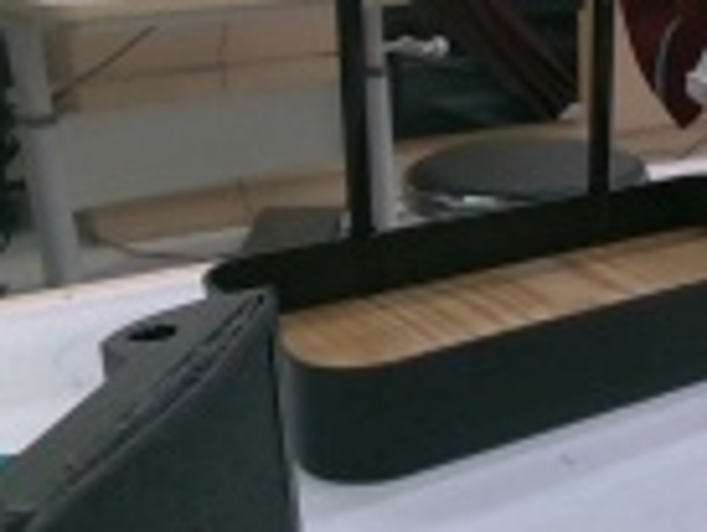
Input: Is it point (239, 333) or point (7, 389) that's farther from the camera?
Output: Looks like point (7, 389).
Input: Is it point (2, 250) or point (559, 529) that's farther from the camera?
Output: Looks like point (2, 250).
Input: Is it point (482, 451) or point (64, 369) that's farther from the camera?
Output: Looks like point (64, 369).
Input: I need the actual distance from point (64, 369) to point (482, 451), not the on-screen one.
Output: About 14 centimetres.
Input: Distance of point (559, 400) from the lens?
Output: 29 centimetres or so.
